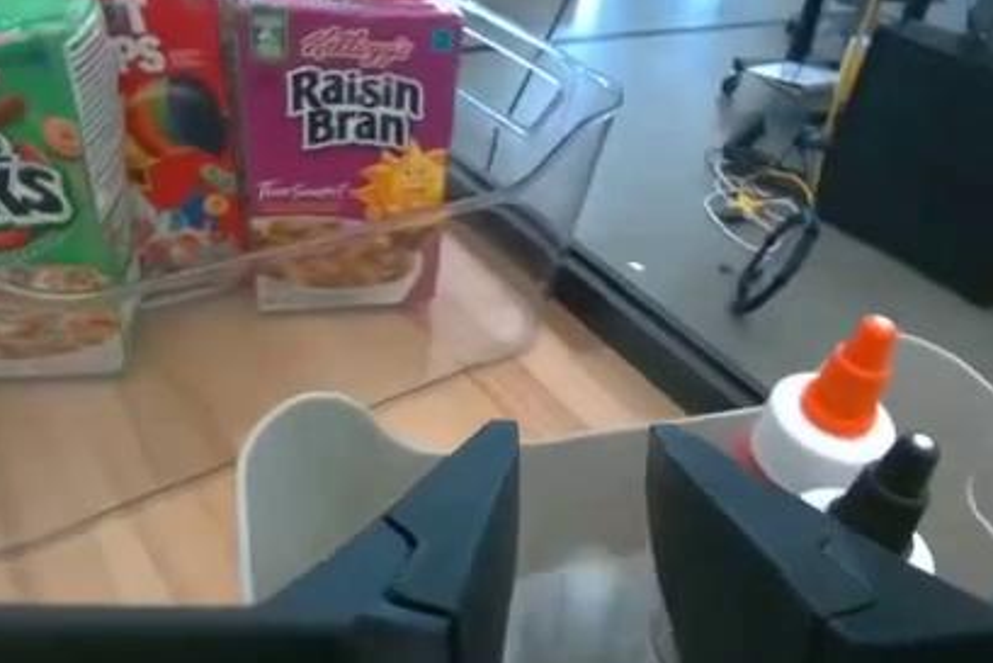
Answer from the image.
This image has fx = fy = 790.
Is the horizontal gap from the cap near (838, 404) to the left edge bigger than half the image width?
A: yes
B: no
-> A
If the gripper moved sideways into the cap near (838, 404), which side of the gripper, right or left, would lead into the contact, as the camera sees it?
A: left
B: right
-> B
